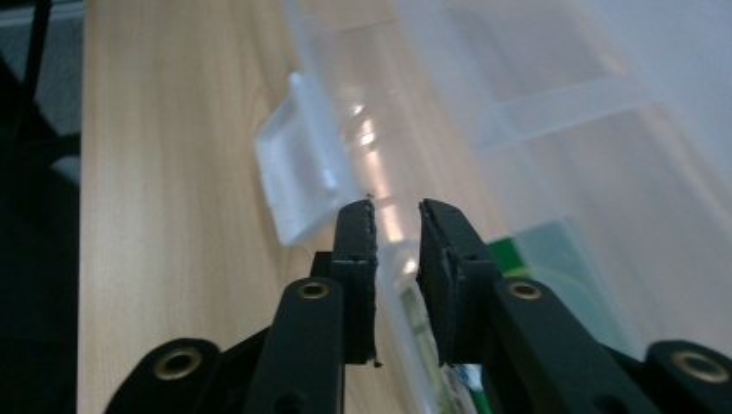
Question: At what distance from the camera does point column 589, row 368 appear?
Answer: 5.2 centimeters

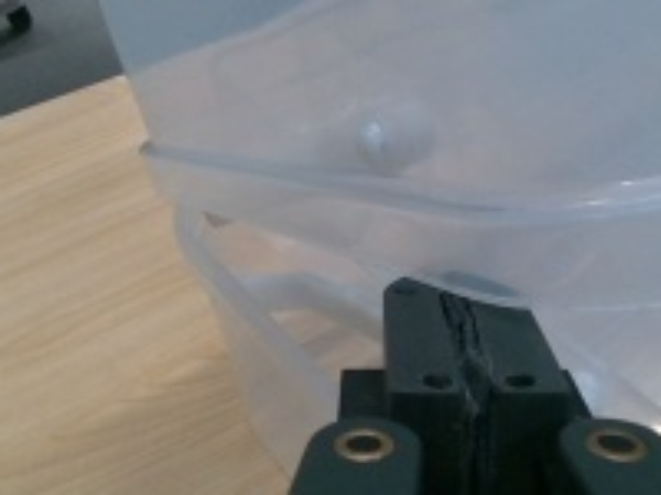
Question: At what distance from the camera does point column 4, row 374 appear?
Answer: 30.2 centimeters

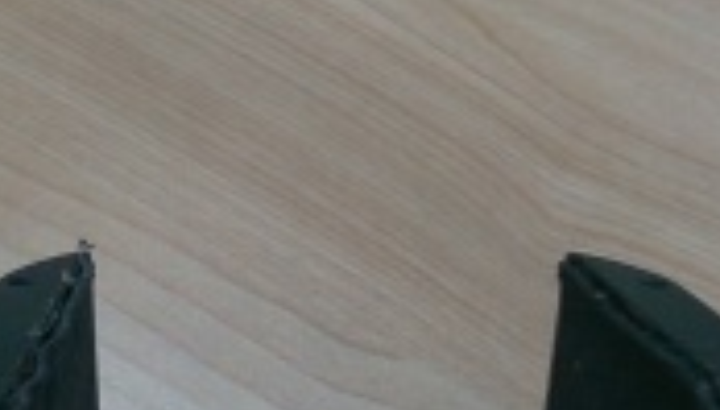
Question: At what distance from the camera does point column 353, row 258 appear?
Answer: 19.3 centimeters

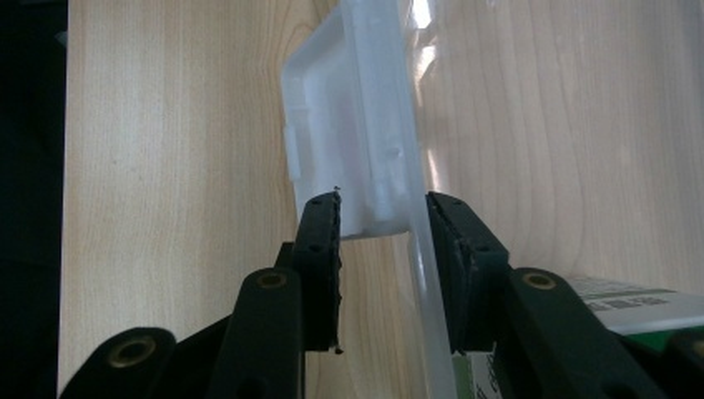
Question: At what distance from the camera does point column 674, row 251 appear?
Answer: 17.5 centimeters

